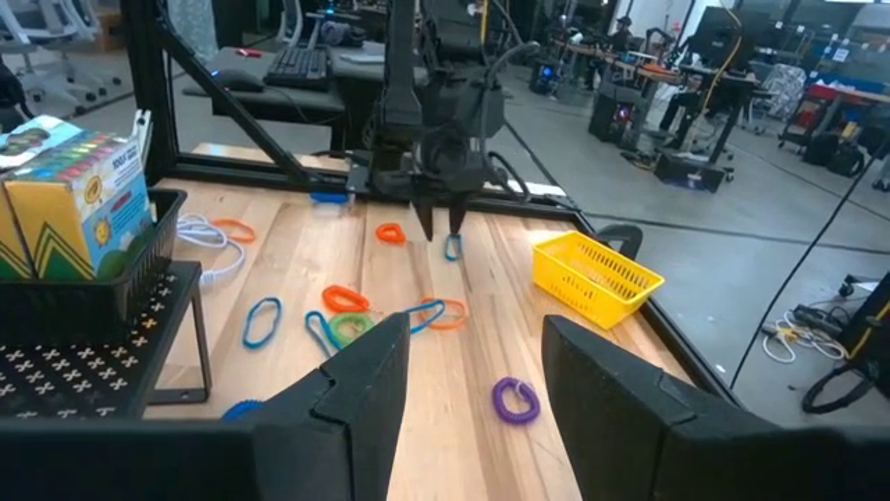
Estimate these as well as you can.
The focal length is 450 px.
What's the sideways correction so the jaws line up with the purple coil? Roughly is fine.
From here, 70 millimetres to the right.
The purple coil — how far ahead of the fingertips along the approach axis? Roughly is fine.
Close to 249 millimetres.
